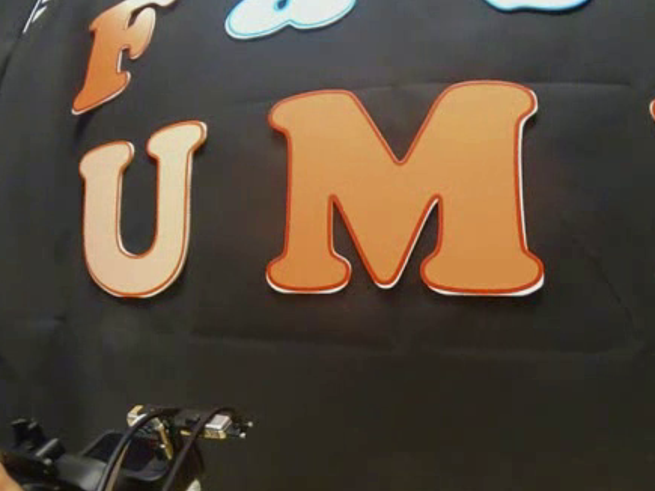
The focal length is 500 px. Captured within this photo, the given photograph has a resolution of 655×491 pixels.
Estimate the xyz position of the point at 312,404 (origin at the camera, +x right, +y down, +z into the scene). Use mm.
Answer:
(-24, 253, 646)

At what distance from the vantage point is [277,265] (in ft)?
2.214

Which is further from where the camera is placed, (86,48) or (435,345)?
(86,48)

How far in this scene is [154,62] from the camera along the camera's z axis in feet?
2.834

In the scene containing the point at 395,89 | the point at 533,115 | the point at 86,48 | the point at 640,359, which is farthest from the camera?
the point at 86,48

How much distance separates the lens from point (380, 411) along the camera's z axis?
1.991ft

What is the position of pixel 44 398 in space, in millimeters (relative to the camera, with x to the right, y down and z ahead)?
(-593, 328, 822)

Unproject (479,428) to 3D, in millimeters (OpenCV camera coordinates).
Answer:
(194, 263, 553)

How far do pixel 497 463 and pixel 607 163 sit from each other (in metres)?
0.459

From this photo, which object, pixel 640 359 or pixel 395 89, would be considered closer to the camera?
pixel 640 359

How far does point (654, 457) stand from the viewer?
17.95 inches

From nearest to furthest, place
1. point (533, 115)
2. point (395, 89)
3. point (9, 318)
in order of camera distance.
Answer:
point (533, 115) < point (395, 89) < point (9, 318)

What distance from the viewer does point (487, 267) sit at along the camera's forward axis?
0.556 m

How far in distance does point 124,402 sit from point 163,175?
0.462 metres

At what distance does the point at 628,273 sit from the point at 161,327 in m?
0.697

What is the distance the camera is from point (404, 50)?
2.134 feet

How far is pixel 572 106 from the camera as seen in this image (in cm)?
53.5

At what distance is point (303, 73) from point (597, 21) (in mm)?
447

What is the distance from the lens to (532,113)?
1.806 feet

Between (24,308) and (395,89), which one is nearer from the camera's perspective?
(395,89)

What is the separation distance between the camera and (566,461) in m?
0.504

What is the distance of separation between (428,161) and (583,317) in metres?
0.290

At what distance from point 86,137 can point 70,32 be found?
0.404 meters
